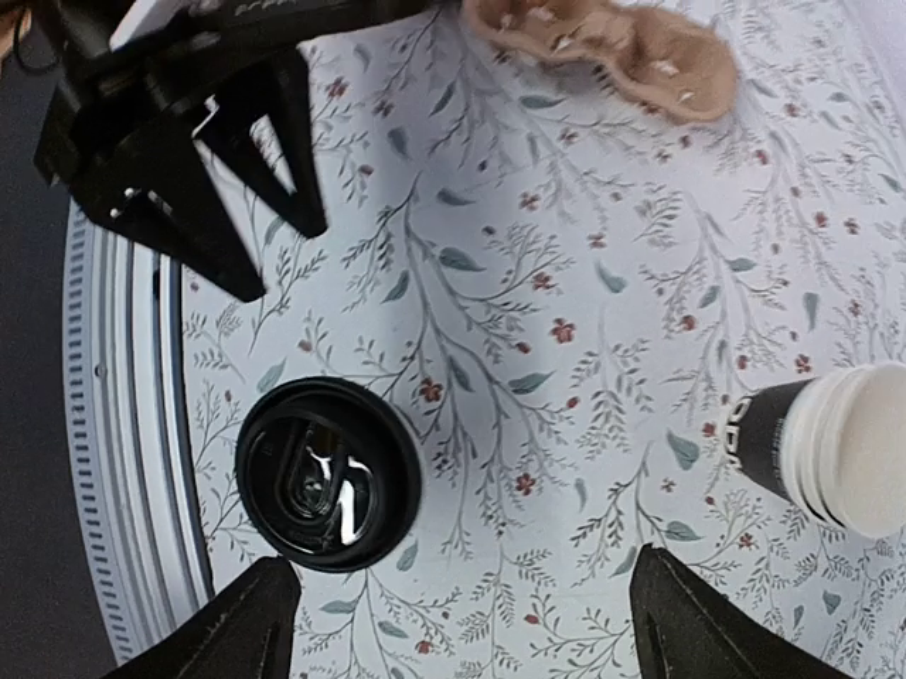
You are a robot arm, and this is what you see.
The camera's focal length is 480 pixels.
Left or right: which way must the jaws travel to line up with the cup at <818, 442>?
Right.
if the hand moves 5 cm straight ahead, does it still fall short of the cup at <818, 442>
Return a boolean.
true
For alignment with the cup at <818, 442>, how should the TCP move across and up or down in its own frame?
Right by 17.3 cm, down by 3.6 cm.
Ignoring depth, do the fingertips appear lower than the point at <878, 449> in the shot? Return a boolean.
True.
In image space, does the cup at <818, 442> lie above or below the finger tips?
Above.
